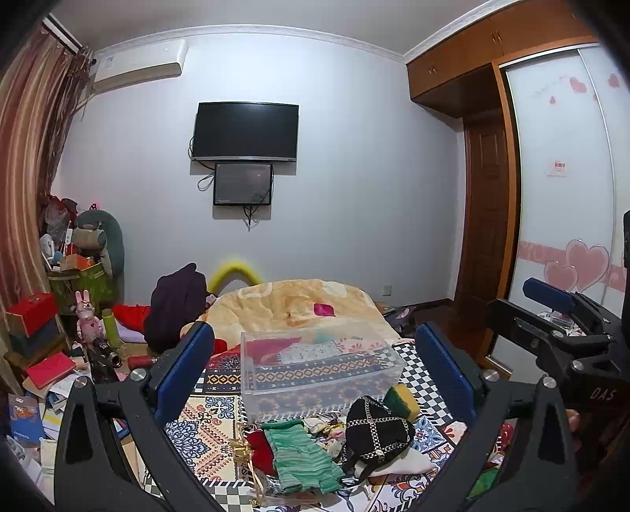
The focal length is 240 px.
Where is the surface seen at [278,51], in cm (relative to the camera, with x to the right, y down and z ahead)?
(-30.1, -165.4, 143.4)

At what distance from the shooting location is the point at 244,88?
1.44 meters

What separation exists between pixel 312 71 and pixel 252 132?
768 mm

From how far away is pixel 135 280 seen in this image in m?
1.46

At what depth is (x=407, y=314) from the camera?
1655mm

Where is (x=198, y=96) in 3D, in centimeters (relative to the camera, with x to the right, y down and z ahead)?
(-86.6, -117.0, 135.5)

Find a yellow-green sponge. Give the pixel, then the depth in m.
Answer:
(402, 398), 0.312 m

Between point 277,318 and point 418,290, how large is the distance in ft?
5.79

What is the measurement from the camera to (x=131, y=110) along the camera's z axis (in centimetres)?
120.3

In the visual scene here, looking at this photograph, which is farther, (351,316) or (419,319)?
(419,319)

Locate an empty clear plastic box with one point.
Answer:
[319,366]

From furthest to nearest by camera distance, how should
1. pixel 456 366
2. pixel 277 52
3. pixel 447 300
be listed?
pixel 447 300
pixel 277 52
pixel 456 366

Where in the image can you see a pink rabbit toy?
[89, 317]

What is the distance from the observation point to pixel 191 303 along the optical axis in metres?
0.89

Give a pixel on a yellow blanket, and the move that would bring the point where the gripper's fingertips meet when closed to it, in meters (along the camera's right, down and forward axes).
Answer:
(291, 303), offset (-0.095, 0.163, 0.829)

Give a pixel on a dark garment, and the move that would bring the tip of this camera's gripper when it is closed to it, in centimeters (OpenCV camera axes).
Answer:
(177, 303), offset (-55.6, 16.4, 72.0)

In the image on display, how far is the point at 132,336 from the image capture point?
2.718ft

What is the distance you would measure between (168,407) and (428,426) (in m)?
0.38

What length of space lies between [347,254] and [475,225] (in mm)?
1346

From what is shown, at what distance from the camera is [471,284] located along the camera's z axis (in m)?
2.07

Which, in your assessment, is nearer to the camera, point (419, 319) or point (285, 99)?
point (285, 99)

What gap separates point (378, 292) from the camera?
2.09m

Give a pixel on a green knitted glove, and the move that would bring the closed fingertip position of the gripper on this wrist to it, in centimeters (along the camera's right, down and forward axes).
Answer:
(301,455), offset (-1.5, 18.8, 6.9)
